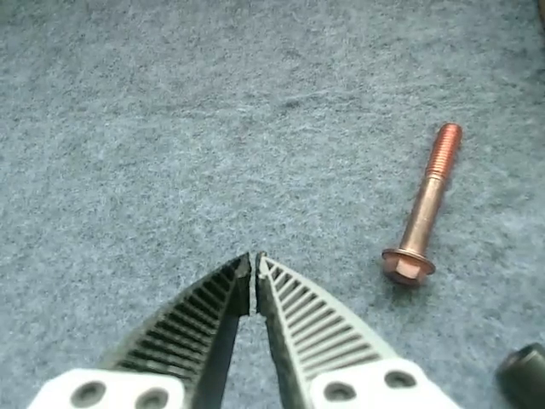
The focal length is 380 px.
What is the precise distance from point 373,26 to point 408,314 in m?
0.149

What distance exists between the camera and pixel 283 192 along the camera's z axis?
18.5cm

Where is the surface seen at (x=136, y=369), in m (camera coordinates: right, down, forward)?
(-0.029, 0.035, 0.081)

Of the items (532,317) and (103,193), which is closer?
(532,317)

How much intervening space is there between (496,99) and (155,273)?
0.588ft

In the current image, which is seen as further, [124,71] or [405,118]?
[124,71]

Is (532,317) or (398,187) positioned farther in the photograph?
(398,187)

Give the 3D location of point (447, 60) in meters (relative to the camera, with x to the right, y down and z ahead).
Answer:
(0.086, -0.071, 0.189)

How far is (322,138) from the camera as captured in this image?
0.190 meters

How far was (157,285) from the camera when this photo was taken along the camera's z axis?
0.603 feet

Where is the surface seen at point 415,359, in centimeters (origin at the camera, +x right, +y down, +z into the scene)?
(5.5, 5.9, 14.7)

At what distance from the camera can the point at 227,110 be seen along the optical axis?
21.1cm

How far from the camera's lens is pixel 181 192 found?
7.84 inches

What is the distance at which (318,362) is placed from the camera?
0.274ft

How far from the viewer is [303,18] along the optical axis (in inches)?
8.68

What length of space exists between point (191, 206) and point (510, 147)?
0.490 ft

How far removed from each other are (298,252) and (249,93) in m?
0.095

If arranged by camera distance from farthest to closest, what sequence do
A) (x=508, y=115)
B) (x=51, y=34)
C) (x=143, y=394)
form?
1. (x=51, y=34)
2. (x=508, y=115)
3. (x=143, y=394)

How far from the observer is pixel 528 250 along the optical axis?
0.151 m

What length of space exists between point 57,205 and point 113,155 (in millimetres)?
42

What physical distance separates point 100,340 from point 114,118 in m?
0.125

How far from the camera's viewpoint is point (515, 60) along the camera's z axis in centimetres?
18.0

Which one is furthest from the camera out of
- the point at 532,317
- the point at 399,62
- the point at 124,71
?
the point at 124,71
